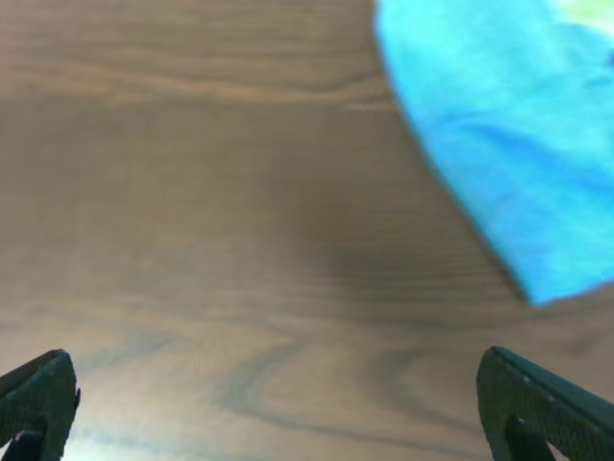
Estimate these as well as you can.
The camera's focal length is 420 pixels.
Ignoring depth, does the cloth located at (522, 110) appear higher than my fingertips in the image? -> yes
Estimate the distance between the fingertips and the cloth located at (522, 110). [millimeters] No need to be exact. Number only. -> 307
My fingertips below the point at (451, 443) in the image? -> no
